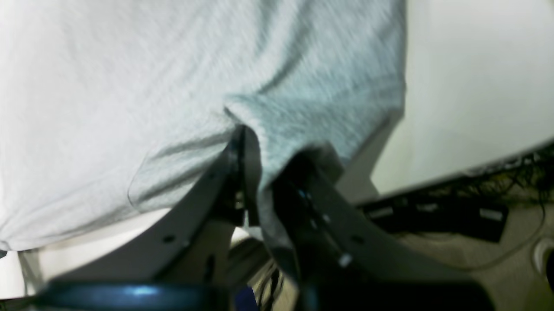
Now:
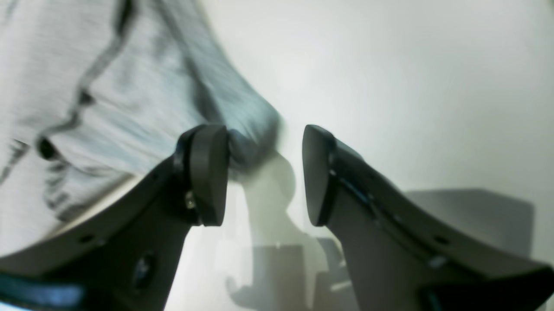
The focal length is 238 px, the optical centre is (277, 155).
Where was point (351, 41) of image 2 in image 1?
out of view
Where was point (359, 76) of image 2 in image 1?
out of view
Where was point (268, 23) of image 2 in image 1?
out of view
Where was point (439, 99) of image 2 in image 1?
out of view
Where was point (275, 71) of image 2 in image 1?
out of view
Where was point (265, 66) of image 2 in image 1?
out of view
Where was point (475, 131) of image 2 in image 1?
out of view
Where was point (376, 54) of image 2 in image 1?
out of view
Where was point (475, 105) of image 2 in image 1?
out of view
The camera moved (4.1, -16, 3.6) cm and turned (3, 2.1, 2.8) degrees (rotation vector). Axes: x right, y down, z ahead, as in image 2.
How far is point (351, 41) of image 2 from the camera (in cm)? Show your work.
In image 1: out of view, so can't triangulate
Depth by eye ≈ 12.2 cm
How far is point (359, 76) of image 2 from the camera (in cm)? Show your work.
In image 1: out of view, so can't triangulate
Depth by eye ≈ 12.0 cm
